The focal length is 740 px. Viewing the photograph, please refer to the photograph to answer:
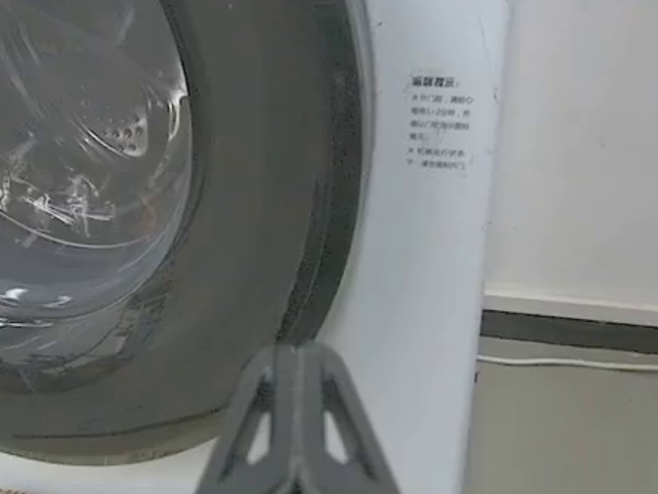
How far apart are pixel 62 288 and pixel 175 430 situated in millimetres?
139

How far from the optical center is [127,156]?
463 mm

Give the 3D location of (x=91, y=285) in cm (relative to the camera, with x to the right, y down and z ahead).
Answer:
(-16.6, 2.7, 50.1)

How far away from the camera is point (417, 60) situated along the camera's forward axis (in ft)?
1.193

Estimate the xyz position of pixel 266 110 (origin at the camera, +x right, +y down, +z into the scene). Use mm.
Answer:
(-30, -64, 355)

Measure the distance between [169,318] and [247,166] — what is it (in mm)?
112

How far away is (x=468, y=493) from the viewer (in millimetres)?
783

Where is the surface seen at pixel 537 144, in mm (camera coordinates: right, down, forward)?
(247, -119, 910)

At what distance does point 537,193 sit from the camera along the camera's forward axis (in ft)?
3.073

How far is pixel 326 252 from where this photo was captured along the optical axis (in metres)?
0.367

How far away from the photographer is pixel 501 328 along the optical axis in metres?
1.018

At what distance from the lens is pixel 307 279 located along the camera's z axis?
37.8 centimetres

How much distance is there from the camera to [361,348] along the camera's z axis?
1.452ft

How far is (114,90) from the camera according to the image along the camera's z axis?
1.469ft
